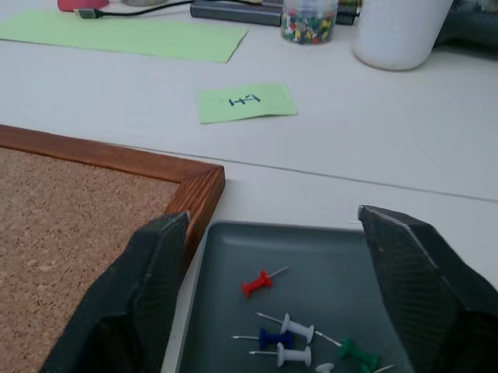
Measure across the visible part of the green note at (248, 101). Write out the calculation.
Real span ≈ 7.7 cm
Edge pixels: (200, 106), (290, 97)
Span in the image = √((290 - 200)² + (106 - 97)²) = 90 px
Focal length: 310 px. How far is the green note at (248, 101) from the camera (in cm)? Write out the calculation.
Distance = focal length · real span / span in the image = 310 · 7.7 / 90 = 26.5 cm
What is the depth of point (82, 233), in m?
0.14
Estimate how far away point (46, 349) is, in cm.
10.8
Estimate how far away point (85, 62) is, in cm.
30.4
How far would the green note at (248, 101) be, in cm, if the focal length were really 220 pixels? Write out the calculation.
Distance = focal length · real span / span in the image = 220 · 7.7 / 90 = 18.8 cm
